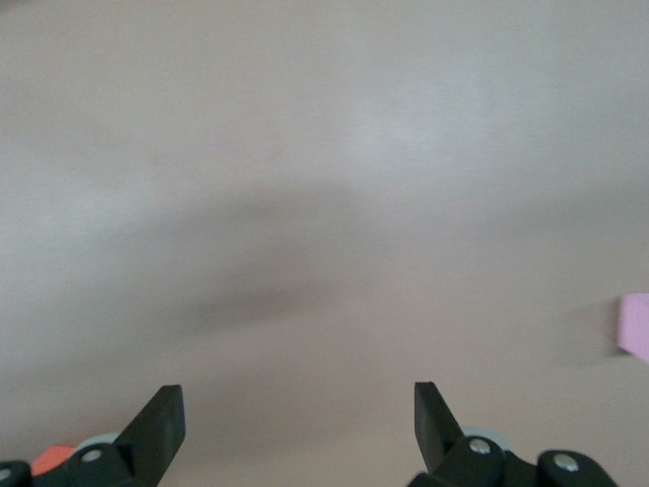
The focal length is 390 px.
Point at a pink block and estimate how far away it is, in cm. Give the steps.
Location: (634, 304)
Edges: (633, 294), (633, 353)
Size in the image = 353 - 294 = 59 px
Physical size ≈ 6.3 cm
Depth = focal length * physical size / size in the image = 390 * 6.3 / 59 = 41.6 cm
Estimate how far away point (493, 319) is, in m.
0.44
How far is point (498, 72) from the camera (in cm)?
39.4
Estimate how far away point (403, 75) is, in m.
0.40
